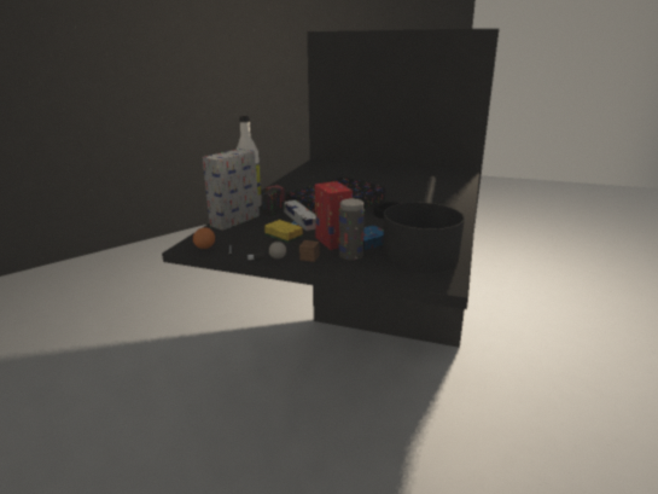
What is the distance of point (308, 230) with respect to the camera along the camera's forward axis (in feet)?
4.476

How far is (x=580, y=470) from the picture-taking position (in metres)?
1.718

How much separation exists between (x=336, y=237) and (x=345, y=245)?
3.32 inches

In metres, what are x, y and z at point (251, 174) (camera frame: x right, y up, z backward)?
(-0.240, 0.226, -1.407)

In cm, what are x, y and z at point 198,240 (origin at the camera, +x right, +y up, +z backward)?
(-34.7, 1.7, -121.2)

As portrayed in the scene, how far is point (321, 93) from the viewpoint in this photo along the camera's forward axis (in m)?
2.100

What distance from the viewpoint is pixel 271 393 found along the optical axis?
209.7 centimetres

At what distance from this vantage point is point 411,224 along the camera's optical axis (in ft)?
4.136

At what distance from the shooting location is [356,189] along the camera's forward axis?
1584 millimetres

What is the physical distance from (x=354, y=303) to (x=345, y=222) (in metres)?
1.425

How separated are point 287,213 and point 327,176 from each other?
0.490m

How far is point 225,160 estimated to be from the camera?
51.51 inches

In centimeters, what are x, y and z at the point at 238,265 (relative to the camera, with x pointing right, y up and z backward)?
(-23.0, -4.5, -116.0)

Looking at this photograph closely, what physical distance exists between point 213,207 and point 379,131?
40.05 inches

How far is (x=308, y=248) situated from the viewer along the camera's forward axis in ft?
3.797

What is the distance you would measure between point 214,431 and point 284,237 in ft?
3.452

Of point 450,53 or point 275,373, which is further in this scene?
point 275,373

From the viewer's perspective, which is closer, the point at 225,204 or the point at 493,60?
the point at 225,204

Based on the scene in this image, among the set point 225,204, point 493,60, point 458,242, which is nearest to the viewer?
point 458,242

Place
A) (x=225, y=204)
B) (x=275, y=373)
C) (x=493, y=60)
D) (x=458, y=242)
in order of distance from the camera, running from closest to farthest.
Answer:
(x=458, y=242) → (x=225, y=204) → (x=493, y=60) → (x=275, y=373)

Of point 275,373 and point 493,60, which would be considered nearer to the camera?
point 493,60

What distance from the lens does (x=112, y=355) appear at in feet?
7.713

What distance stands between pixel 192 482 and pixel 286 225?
1.050 m
